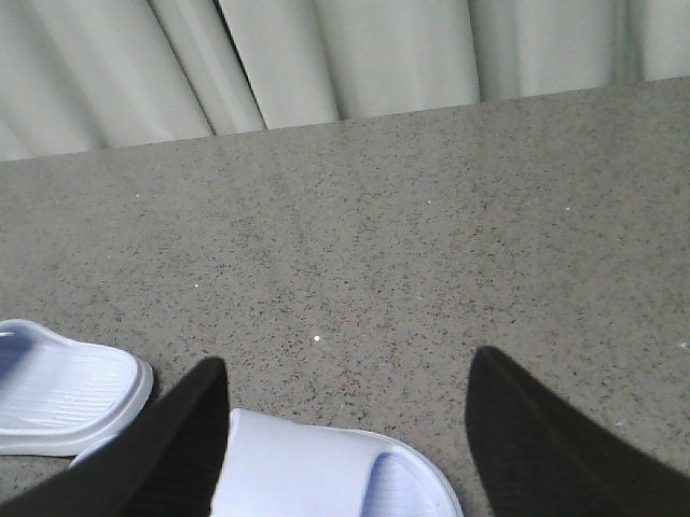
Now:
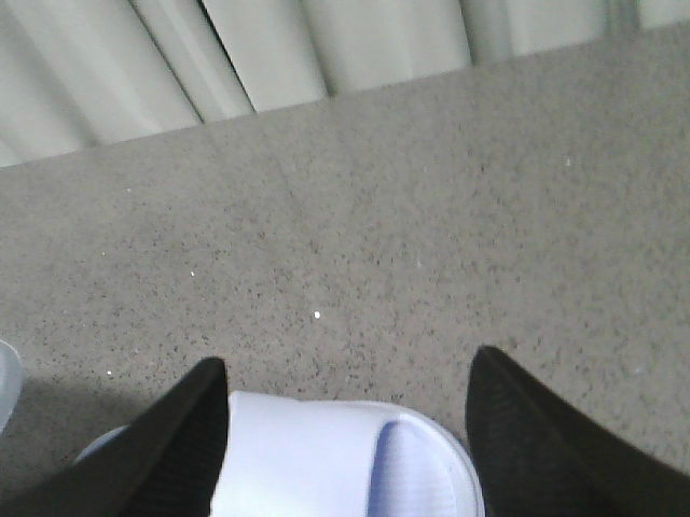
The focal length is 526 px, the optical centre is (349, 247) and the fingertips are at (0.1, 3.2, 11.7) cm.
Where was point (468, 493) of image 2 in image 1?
out of view
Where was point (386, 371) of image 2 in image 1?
[380, 401]
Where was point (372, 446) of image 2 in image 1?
[365, 475]
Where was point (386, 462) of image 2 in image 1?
[378, 493]
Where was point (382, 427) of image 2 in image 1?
[375, 457]
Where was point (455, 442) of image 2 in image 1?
[443, 477]
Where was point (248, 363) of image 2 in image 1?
[246, 381]
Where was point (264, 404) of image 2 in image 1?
[263, 423]
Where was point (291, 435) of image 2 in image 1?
[288, 457]
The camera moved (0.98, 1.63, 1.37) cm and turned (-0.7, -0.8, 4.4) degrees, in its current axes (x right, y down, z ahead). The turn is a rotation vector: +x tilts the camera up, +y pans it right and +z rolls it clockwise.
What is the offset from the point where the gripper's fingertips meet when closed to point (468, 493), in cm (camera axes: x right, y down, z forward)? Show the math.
Same point in image 1: out of view, so can't triangulate
Estimated depth ≈ 24.2 cm
Right of the camera = (x - centre x) · depth / focal length = (468 - 349) · 24.2 / 526 = 5.5 cm
Down from the camera = (y - centre y) · depth / focal length = (493 - 247) · 24.2 / 526 = 11.3 cm
From the fingertips = (right, down, depth) - fingertips = (5.5, 11.3, 24.2) - (0.1, 3.2, 11.7) = (5.4, 8.1, 12.5) cm
Between the fingers? no
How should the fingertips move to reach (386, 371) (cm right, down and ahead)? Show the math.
Same point in image 1: (380, 401)
Lens distortion: small
With the camera's turn undone = (380, 401) rotated by (0.7, 0.8, -4.4) degrees = (399, 391)
Disparity in y = 391 - 371 = 20 px
Pixels from centre = 391 - 247 = 144 px
Depth = (focal length · move down - pixels from centre · move ahead) / disparity = (526 · 1.63 - 144 · 1.37) / 20 = (857.38 - 197.28) / 20 = 660.1 / 20 = 33.0 cm
Right of the camera = (x - centre x) · depth / focal length = (386 - 349) · 33.0 / 526 = 2.3 cm
Down from the camera = (y - centre y) · depth / focal length = (371 - 247) · 33.0 / 526 = 7.8 cm
From the fingertips = (right, down, depth) - fingertips = (2.3, 7.8, 33.0) - (0.1, 3.2, 11.7) = (2.2, 4.6, 21.3) cm
Between the fingers? no
